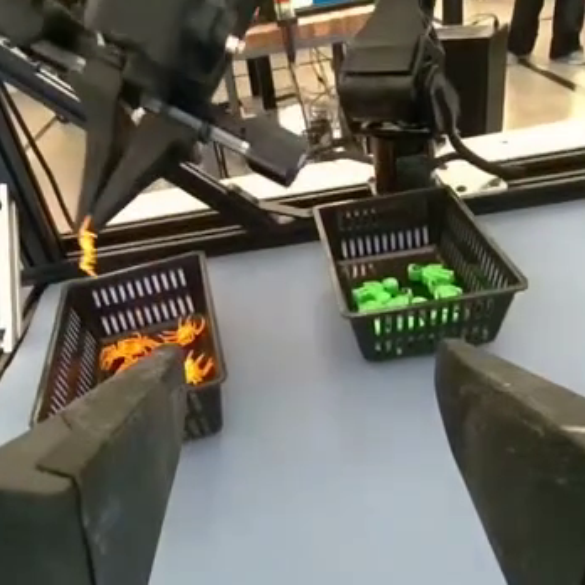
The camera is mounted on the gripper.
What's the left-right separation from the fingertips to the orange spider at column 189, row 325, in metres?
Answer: left: 0.064 m
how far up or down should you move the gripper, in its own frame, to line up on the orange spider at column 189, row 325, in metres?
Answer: down: 0.128 m
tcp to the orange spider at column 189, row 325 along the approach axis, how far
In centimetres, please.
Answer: approx. 29.1 cm
